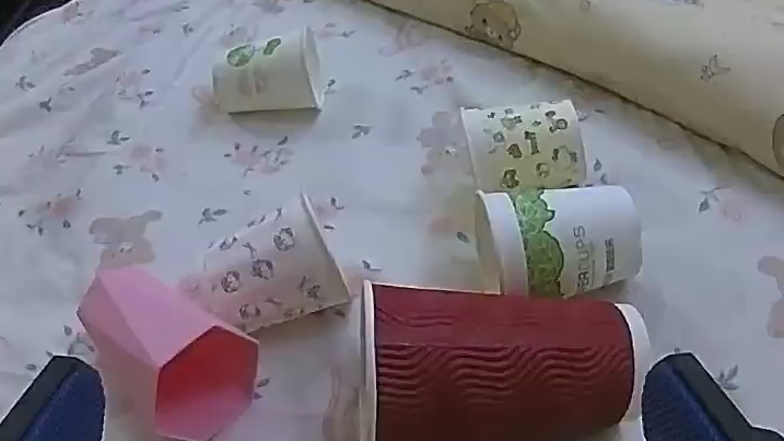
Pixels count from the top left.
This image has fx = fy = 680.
Q1. To pan the camera from the leaf-print cup near column 268, row 73 toward the pale patterned cup near column 523, row 148, which way should it turn, right or left?
A1. Right

Q2. To slide the leaf-print cup near column 268, row 73 until it touches the red ribbed cup near column 463, row 374, which way, right or left, must the leaf-print cup near column 268, row 73 be pushed as seen in the image?
A2. Right

